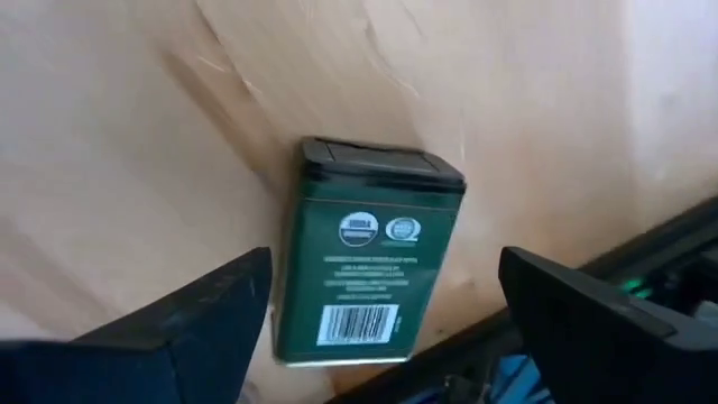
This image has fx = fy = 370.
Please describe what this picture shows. A dark green tin with a black lid rests on a light wooden surface between the two dark jaws of a gripper, with some dark equipment visible at the lower right.
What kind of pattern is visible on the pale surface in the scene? The pale surface displays a natural wood grain with some darker streaks.
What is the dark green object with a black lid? A small rectangular tin
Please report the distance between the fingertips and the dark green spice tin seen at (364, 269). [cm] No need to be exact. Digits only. 2
